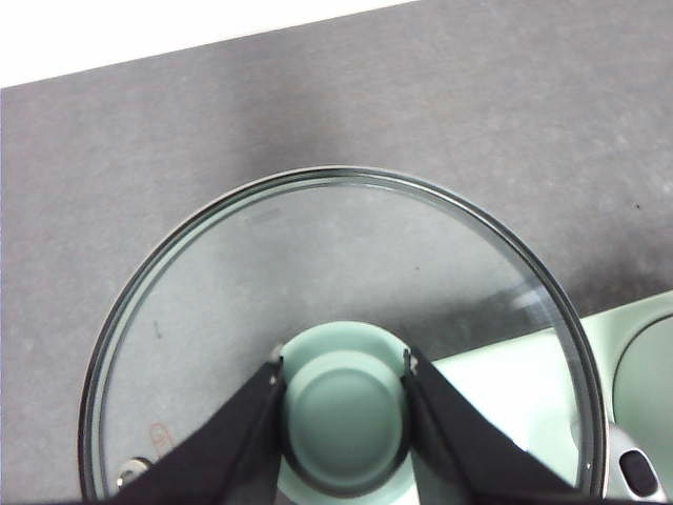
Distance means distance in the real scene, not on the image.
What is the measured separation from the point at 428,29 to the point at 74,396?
19.14 inches

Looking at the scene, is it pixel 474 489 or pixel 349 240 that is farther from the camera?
pixel 349 240

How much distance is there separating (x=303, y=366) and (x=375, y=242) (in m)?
0.314

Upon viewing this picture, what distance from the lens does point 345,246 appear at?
41.7cm

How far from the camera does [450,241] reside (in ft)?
1.357

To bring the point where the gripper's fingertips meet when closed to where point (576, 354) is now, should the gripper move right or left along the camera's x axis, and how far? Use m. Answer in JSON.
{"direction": "right", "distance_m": 0.073}

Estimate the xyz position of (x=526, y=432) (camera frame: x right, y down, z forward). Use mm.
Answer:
(107, 106, 282)

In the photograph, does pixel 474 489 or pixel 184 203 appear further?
pixel 184 203

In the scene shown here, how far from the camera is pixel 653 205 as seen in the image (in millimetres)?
459

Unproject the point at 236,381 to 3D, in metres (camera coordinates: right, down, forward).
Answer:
(-0.088, 0.105, 0.390)

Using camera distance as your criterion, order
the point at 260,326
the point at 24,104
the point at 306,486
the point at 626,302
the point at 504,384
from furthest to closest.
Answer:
the point at 24,104 > the point at 626,302 > the point at 260,326 > the point at 504,384 > the point at 306,486

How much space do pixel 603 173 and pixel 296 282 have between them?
317mm

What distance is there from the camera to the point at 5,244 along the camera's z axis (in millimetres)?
421

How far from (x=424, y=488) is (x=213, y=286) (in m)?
0.329

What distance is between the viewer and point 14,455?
0.367 metres

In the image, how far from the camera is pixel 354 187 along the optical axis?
0.549ft

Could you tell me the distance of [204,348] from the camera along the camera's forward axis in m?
0.391

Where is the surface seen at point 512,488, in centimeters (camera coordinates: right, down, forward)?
(2.3, 3.3, 6.6)

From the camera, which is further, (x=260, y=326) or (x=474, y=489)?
(x=260, y=326)

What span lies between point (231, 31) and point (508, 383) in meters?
0.423

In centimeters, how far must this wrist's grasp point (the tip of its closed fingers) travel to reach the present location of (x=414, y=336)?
28.7

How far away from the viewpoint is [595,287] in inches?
16.96

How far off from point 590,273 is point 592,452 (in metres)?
0.329

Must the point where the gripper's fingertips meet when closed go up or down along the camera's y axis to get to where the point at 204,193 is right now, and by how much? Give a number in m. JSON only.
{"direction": "up", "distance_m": 0.086}

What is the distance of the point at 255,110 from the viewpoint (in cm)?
47.5

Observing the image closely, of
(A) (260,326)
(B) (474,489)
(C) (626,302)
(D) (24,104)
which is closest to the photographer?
(B) (474,489)

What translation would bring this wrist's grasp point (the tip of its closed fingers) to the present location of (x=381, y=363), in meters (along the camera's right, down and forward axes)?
(0.007, -0.005, -0.019)
